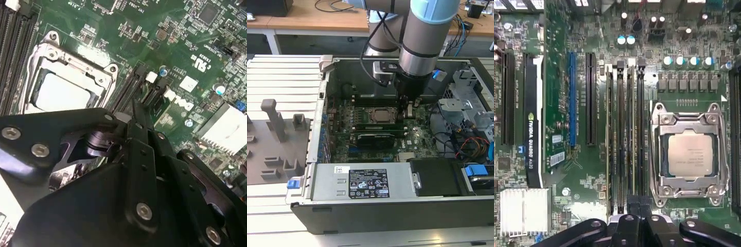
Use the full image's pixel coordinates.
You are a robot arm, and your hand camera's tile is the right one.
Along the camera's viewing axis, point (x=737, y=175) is 196 millimeters out.
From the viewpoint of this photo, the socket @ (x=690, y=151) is 193 millimeters away.
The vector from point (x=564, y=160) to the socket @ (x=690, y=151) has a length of 117 millimeters.
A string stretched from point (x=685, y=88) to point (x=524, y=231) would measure 206 millimeters.
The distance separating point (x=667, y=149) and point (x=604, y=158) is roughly 62 millimeters.
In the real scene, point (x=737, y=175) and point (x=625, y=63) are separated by 158 millimeters, point to point.
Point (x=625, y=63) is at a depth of 204 millimeters.
